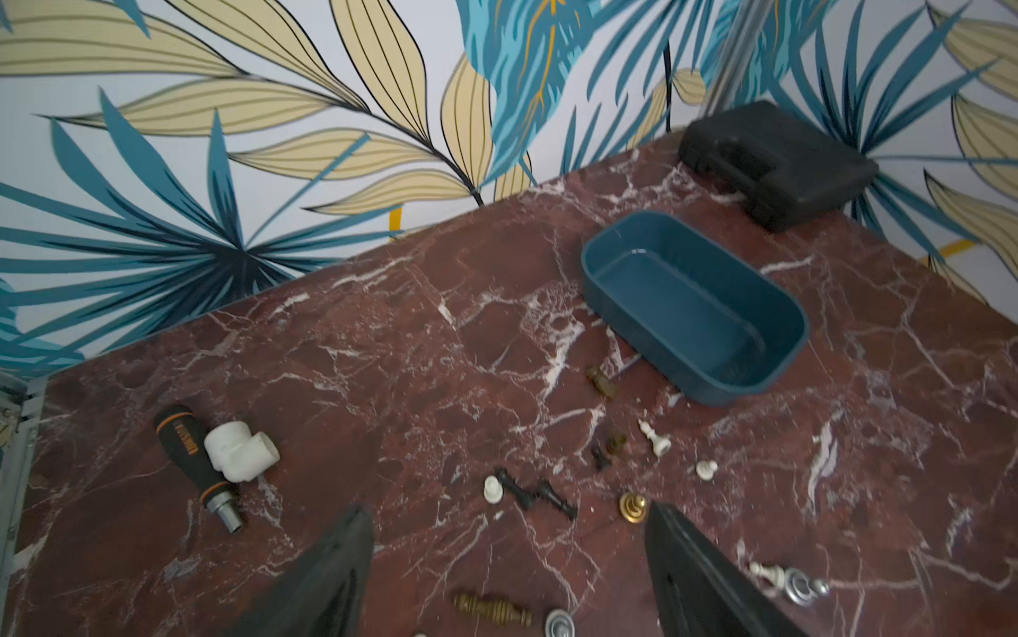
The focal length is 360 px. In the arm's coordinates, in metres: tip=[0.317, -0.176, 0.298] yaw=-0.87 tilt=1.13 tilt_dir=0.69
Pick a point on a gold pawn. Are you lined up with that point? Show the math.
Gold pawn: at (496, 611)
Where the gripper would land, going straight down: (502, 584)
Gap right in the picture ≈ -0.005 m
Gap up in the picture ≈ -0.018 m
Picture right, in the arm's axes = (cos(yaw), sin(yaw)) = (cos(-0.87), sin(-0.87)) = (0.645, -0.764)
Picture up, in the arm's axes = (-sin(yaw), cos(yaw)) = (0.764, 0.645)
Move = gap right × picture right + gap up × picture up = -0.005 × (0.645, -0.764) + (-0.018) × (0.764, 0.645) = (-0.017, -0.008) m
New position = tip + move = (0.317, -0.176) + (-0.017, -0.008) = (0.300, -0.184) m
Distance to move = √((-0.017)² + (-0.008)²) = 0.019 m
Lined up (within 0.02 m)? 0.019 < 0.02, so yes
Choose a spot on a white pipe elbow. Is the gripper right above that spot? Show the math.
White pipe elbow: at (242, 454)
Where the gripper would land, going straight down: (502, 584)
Gap right in the picture ≈ -0.259 m
Gap up in the picture ≈ 0.097 m
Picture right, in the arm's axes = (cos(yaw), sin(yaw)) = (cos(-0.87), sin(-0.87)) = (0.645, -0.764)
Picture up, in the arm's axes = (-sin(yaw), cos(yaw)) = (0.764, 0.645)
Move = gap right × picture right + gap up × picture up = -0.259 × (0.645, -0.764) + 0.097 × (0.764, 0.645) = (-0.093, 0.260) m
New position = tip + move = (0.317, -0.176) + (-0.093, 0.260) = (0.224, 0.084) m
Distance to move = √((-0.093)² + 0.260²) = 0.276 m
Lined up (within 0.02 m)? 0.276 ≥ 0.02, so no
